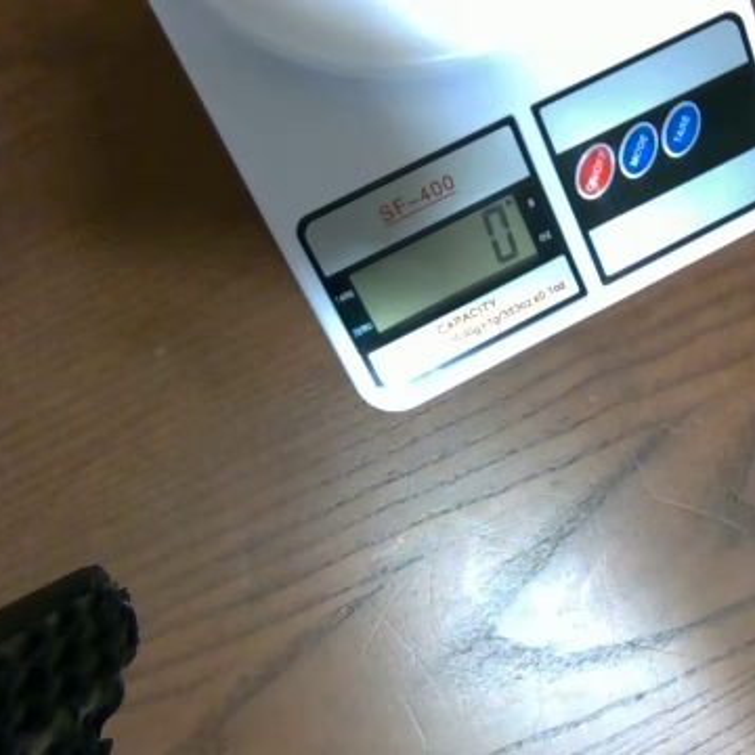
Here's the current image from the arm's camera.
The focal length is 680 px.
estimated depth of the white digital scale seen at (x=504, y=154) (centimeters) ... 18.9
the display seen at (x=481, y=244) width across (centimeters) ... 1.8
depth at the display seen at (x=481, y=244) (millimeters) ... 194
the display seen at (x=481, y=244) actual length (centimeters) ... 5.1
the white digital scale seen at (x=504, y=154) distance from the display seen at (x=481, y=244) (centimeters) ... 2.5
